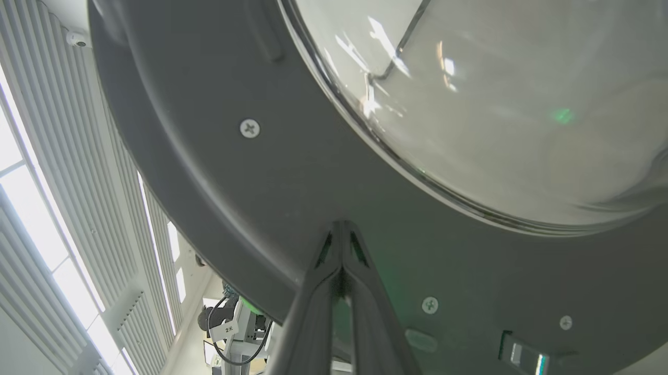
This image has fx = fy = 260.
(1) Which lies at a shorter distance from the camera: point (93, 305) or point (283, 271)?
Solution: point (283, 271)
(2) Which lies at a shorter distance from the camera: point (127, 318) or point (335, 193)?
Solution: point (335, 193)
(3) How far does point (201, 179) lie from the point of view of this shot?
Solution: 0.10 meters
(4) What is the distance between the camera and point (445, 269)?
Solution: 0.12 meters
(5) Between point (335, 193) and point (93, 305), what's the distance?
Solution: 2.68 meters
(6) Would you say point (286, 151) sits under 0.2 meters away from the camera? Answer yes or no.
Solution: yes
